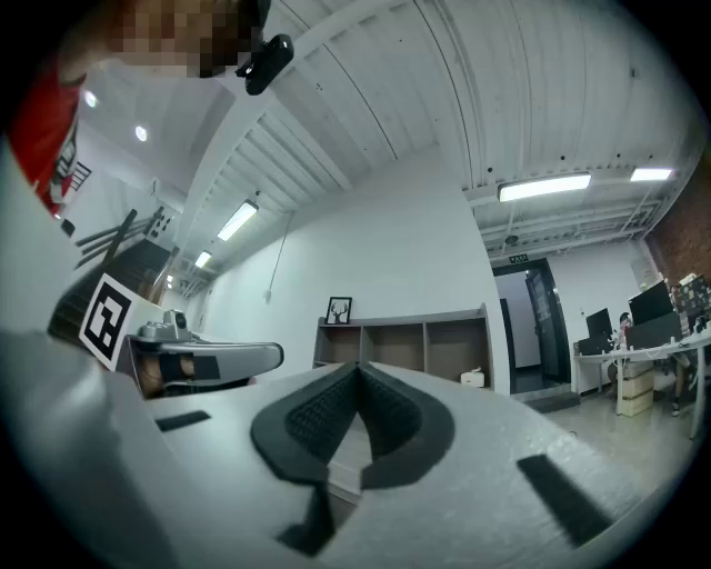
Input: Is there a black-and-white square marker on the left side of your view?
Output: Yes, a black-and-white square marker is on the left.
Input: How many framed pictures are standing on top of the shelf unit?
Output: One
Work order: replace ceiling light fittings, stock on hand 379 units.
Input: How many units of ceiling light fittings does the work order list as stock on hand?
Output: The work order lists 379 units on hand.
Input: Which of the shelf @ 400,346 and the surface at 287,369 is the camera farther from?
Output: surface at 287,369
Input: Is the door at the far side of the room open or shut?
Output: Open
